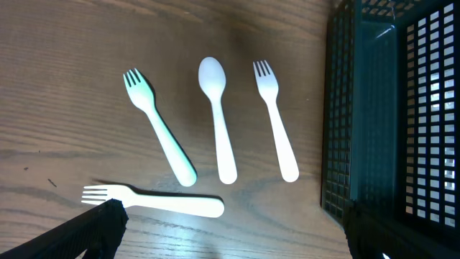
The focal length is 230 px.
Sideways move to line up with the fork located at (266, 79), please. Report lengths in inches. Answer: From here, 1.7 inches right.
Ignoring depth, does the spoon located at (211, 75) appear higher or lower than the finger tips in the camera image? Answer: The spoon located at (211, 75) is higher in the camera image.
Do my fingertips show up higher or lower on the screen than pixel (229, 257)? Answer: In the photo, the fingertips appear higher than pixel (229, 257).
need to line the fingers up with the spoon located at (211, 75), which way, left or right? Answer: left
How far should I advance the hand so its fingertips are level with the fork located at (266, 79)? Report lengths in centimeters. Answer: I'd say 22.4 centimeters.
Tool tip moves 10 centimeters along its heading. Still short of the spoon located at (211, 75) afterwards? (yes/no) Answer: yes
